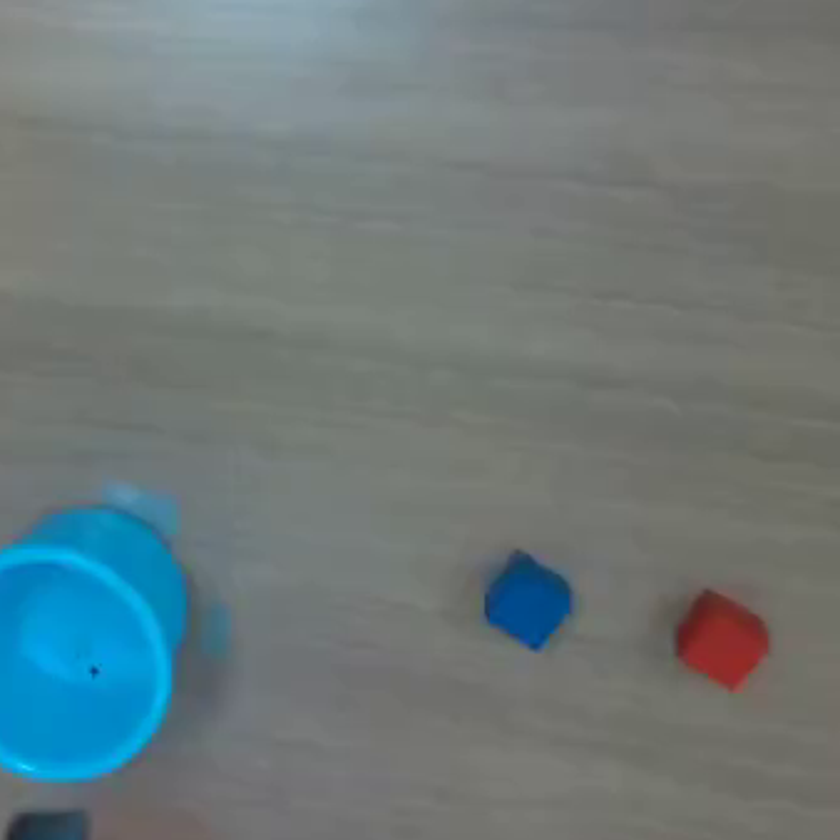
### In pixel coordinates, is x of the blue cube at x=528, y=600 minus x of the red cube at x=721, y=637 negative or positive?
Negative.

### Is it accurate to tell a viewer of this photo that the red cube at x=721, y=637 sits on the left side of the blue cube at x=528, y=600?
No.

